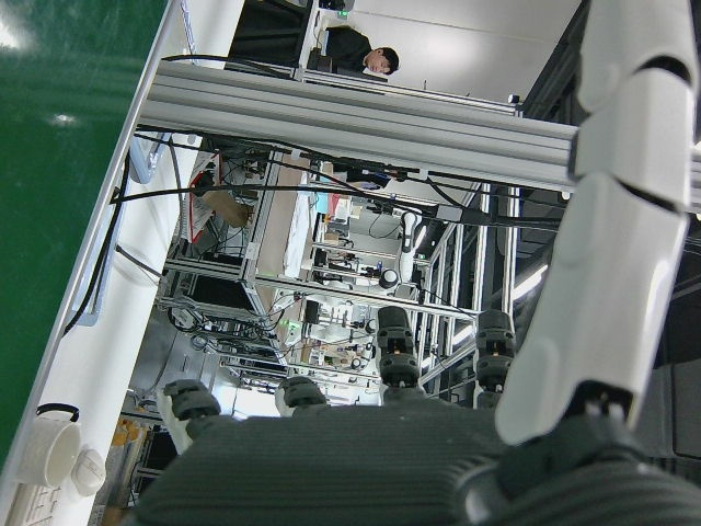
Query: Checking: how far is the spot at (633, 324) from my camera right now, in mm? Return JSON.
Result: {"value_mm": 90}
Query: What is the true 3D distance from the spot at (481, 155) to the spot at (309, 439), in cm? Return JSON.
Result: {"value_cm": 45.5}
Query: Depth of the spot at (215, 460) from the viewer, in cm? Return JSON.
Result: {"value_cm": 9.3}
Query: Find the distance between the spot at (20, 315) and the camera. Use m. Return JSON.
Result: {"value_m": 0.253}
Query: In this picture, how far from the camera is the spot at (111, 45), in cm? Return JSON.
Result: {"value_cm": 29.6}
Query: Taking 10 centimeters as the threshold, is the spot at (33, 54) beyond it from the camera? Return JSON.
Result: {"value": true}
